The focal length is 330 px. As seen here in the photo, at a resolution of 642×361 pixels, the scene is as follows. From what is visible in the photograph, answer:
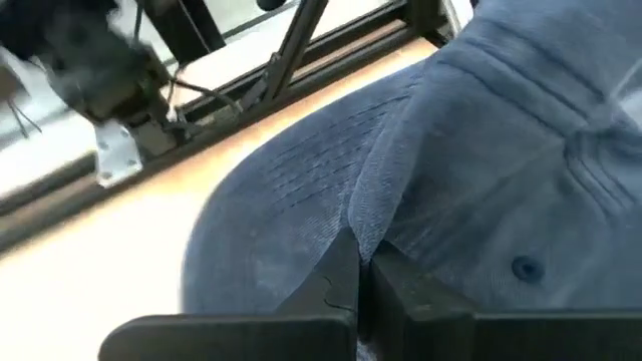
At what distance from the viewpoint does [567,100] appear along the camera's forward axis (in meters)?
0.14

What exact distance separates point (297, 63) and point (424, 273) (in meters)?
0.35

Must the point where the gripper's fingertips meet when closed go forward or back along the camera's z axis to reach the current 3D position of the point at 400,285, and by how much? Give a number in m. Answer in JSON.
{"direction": "back", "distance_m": 0.042}

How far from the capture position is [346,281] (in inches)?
2.75

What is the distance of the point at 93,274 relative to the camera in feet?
1.13

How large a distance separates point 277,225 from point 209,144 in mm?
307

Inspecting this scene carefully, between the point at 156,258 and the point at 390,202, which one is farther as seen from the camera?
the point at 156,258

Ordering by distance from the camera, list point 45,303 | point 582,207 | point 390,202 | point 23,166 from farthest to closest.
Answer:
point 23,166
point 45,303
point 582,207
point 390,202

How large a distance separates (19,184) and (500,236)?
569mm

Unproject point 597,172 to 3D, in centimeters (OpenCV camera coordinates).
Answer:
(13.2, -0.5, 15.5)

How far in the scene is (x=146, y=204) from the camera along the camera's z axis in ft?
1.25

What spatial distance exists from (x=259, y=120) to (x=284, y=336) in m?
0.40

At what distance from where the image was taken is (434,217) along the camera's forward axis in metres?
0.14

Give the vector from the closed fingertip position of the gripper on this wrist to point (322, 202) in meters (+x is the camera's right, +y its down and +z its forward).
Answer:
(-0.010, -0.012, 0.021)

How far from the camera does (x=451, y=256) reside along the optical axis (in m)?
0.15

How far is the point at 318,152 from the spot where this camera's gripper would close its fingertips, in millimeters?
41

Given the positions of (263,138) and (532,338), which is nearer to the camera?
(532,338)

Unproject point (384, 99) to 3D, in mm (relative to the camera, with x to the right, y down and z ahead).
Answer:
(25, -34, 133)

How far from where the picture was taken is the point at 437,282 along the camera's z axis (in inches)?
2.69

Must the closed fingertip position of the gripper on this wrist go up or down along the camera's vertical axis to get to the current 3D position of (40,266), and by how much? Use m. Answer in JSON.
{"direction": "down", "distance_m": 0.075}

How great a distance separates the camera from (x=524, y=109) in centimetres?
14.2

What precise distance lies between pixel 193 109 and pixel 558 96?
39.7 cm

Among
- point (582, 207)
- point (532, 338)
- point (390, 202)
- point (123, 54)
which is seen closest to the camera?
point (532, 338)

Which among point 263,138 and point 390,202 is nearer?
point 390,202

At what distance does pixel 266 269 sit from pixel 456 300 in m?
0.08

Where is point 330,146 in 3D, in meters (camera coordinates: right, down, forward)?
(0.003, -0.015, 0.133)

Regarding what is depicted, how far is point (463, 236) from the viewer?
5.92 inches
